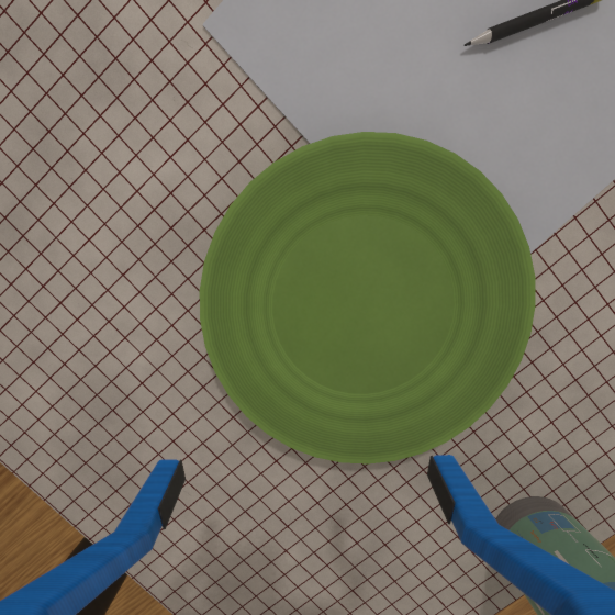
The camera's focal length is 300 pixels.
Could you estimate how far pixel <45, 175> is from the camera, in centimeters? 22.5 cm
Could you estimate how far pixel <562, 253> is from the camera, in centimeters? 23.0 cm
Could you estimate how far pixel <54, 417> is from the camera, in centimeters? 25.4 cm
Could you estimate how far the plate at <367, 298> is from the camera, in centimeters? 23.1 cm
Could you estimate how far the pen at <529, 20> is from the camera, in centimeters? 19.8 cm
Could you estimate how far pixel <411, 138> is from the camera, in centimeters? 20.0 cm
